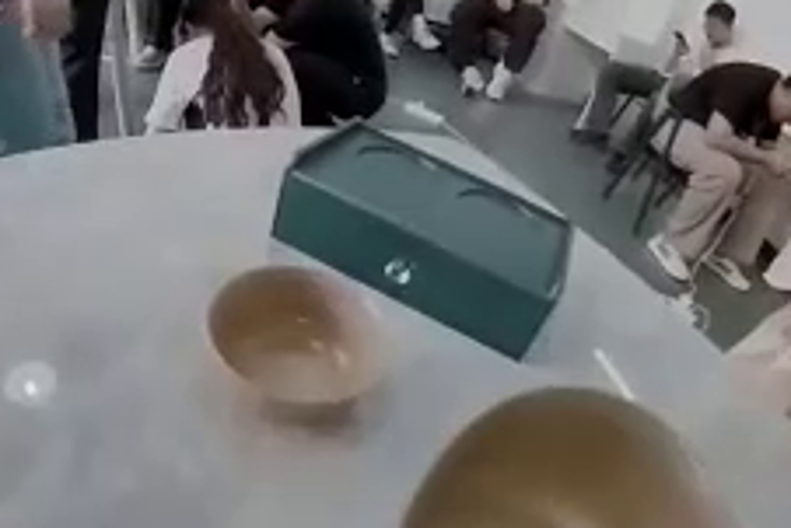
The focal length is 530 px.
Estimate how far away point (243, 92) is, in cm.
143.5
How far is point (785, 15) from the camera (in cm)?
265.5
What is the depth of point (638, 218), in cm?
262.6
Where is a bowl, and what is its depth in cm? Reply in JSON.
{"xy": [295, 337], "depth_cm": 38.2}
